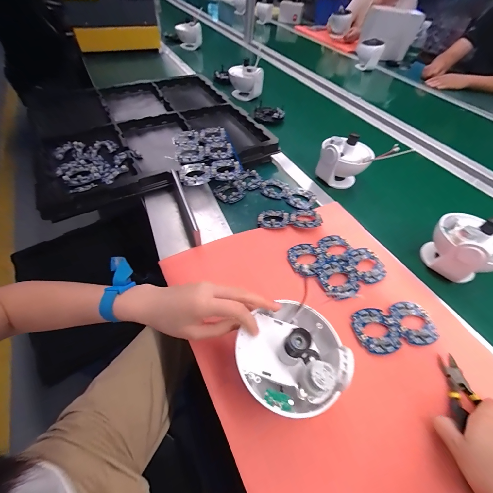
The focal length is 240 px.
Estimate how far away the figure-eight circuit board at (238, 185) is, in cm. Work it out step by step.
Endpoints: (217, 199), (260, 176)
Real size ≈ 11.3 cm
Size in the image = √((260 − 217)² + (199 − 176)²) = 49 px
Distance from the camera = focal length × real size / size in the image = 240 × 11.3 / 49 = 55.3 cm
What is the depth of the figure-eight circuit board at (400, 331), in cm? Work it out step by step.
Endpoints: (355, 336), (430, 318)
Real size ≈ 11.6 cm
Size in the image = √((430 − 355)² + (336 − 318)²) = 77 px
Distance from the camera = focal length × real size / size in the image = 240 × 11.6 / 77 = 36.2 cm
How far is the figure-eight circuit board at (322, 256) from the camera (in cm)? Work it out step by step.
Endpoints: (289, 264), (350, 247)
Real size ≈ 11.6 cm
Size in the image = √((350 − 289)² + (264 − 247)²) = 63 px
Distance from the camera = focal length × real size / size in the image = 240 × 11.6 / 63 = 44.2 cm
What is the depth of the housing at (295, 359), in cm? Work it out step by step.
Endpoints: (254, 312), (344, 390)
Real size ≈ 12.9 cm
Size in the image = √((344 − 254)² + (390 − 312)²) = 119 px
Distance from the camera = focal length × real size / size in the image = 240 × 12.9 / 119 = 26.0 cm
